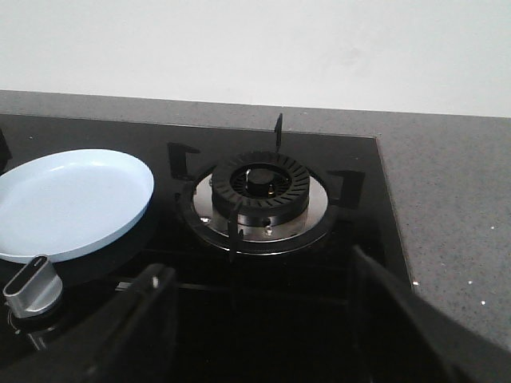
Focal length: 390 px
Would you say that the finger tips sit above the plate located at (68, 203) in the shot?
no
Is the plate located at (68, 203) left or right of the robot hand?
left
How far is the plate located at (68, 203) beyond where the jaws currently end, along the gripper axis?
30.3 cm
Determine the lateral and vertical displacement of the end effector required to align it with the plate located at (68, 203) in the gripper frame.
left 21.0 cm; down 10.4 cm
